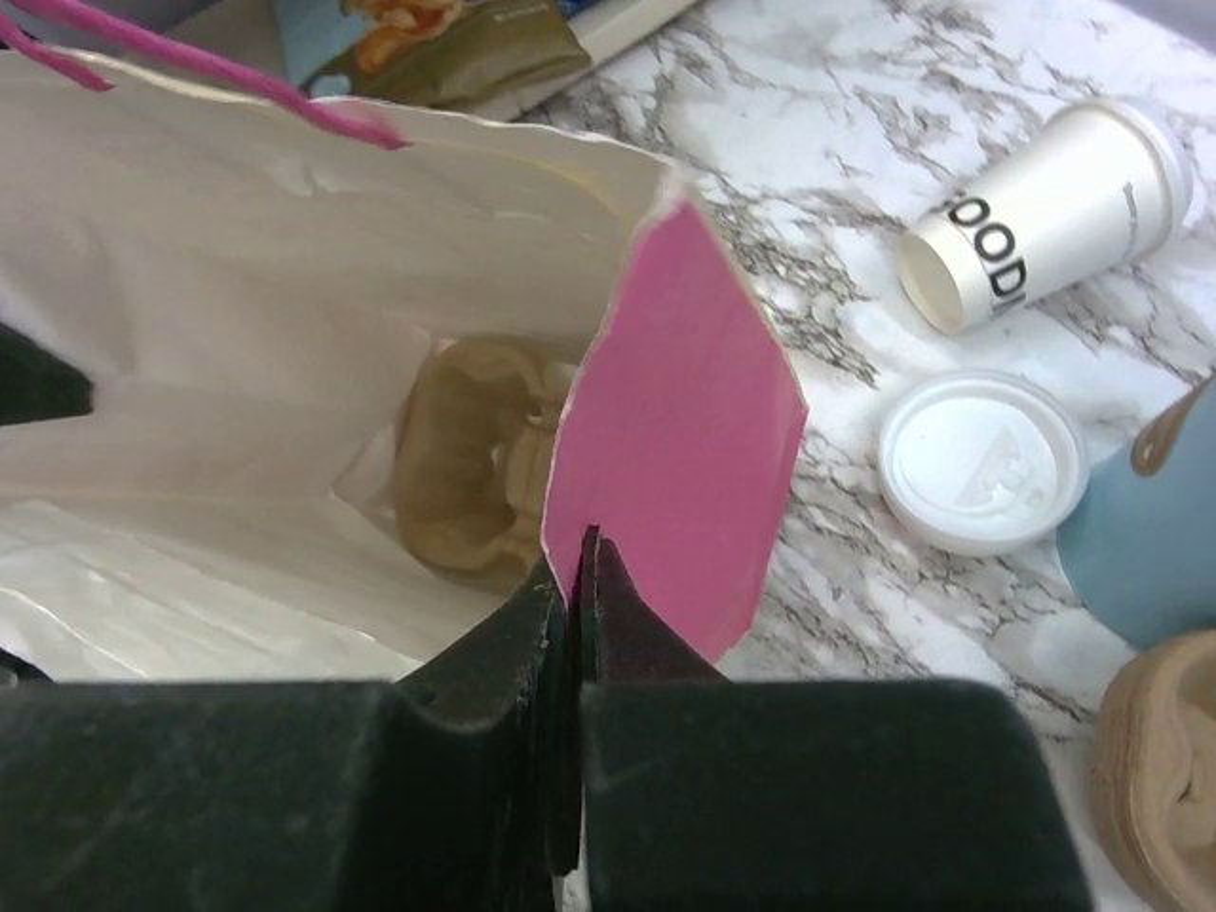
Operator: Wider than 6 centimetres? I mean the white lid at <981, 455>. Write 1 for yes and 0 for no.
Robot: 1
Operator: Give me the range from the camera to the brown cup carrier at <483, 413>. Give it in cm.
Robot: around 33.7 centimetres
